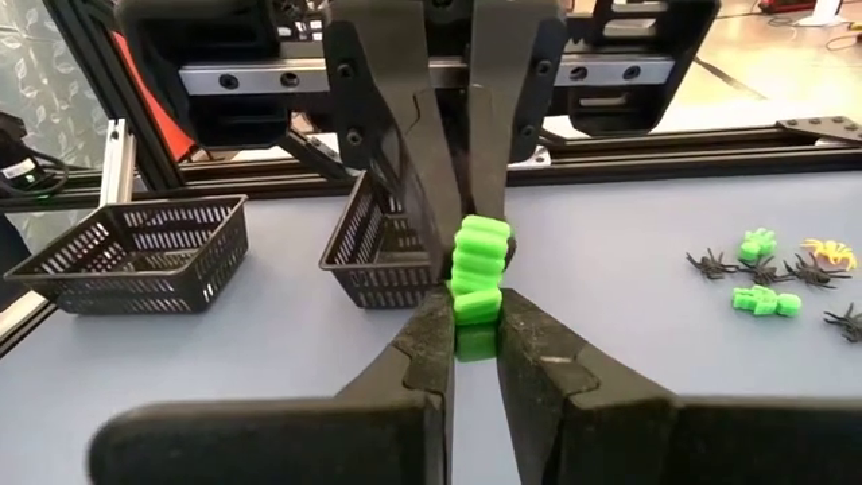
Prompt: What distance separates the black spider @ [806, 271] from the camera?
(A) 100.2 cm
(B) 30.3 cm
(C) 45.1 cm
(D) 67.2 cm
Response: B

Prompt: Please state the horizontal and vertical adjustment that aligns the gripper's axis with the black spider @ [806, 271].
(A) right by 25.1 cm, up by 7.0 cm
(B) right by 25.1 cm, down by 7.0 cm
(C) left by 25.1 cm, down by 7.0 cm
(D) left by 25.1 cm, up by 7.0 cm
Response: B

